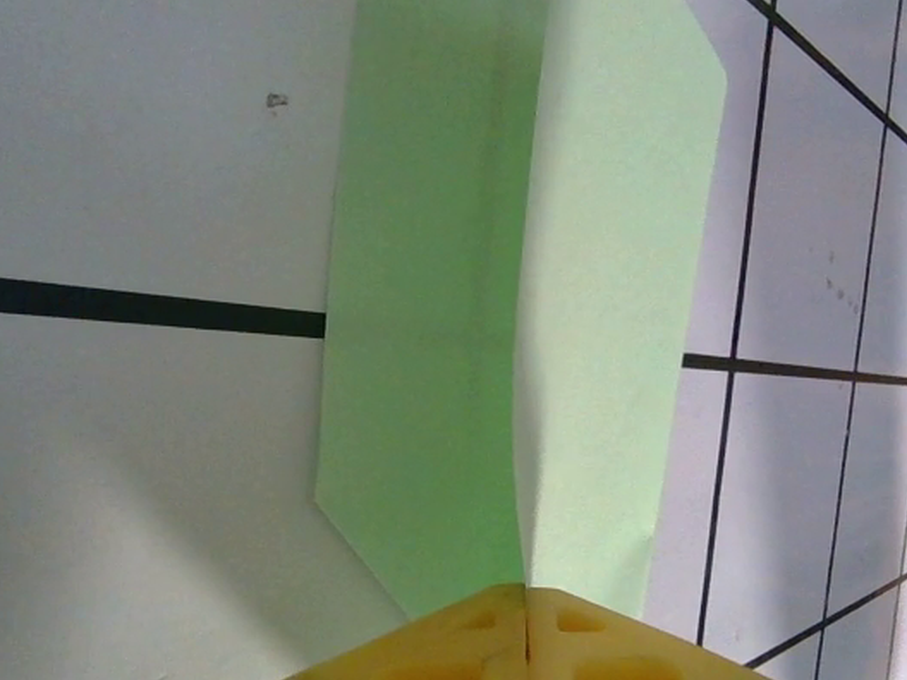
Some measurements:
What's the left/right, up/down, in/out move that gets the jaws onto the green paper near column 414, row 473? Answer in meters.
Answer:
left: 0.018 m, up: 0.003 m and forward: 0.032 m
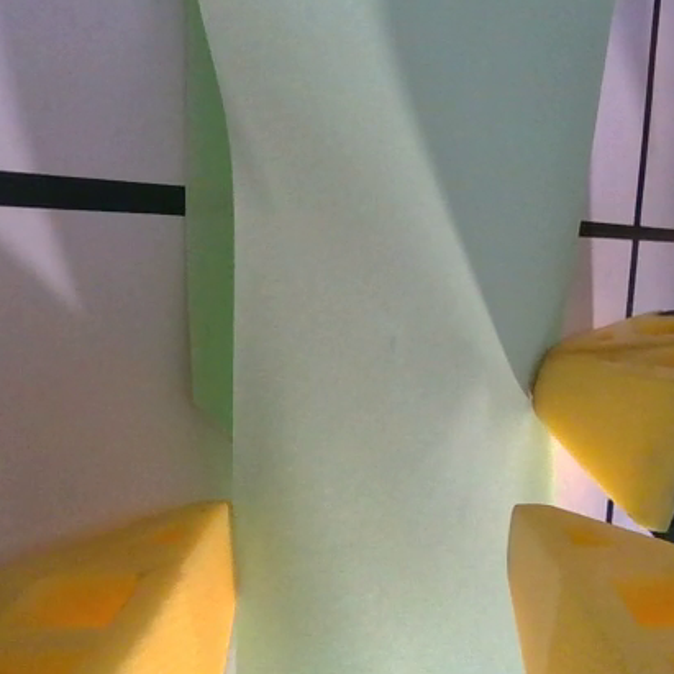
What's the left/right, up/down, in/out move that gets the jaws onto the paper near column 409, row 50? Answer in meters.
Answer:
right: 0.007 m, up: 0.061 m and forward: 0.052 m
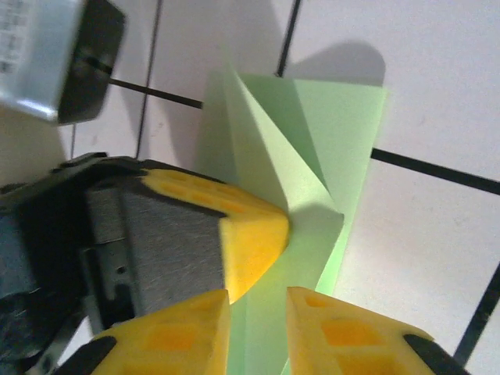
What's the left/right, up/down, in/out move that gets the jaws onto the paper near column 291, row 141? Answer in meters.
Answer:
right: 0.016 m, up: 0.031 m and forward: 0.064 m
